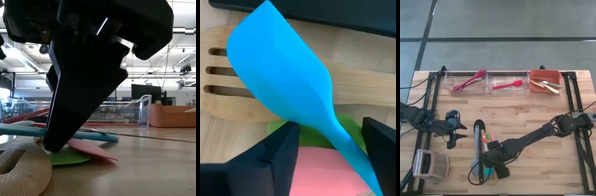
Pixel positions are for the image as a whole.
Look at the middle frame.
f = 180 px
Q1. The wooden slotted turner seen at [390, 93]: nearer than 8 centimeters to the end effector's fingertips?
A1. Yes

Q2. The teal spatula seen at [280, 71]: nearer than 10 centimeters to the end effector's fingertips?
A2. Yes

